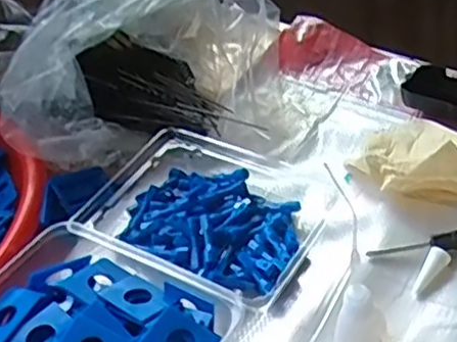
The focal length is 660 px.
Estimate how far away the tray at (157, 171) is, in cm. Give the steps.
Opposite edges: (116, 174), (307, 264)
Real size ≈ 15.8 cm
Apparent size = √((307 − 116)² + (264 − 174)²) = 211 px
Depth = focal length × real size / apparent size = 660 × 15.8 / 211 = 49.4 cm
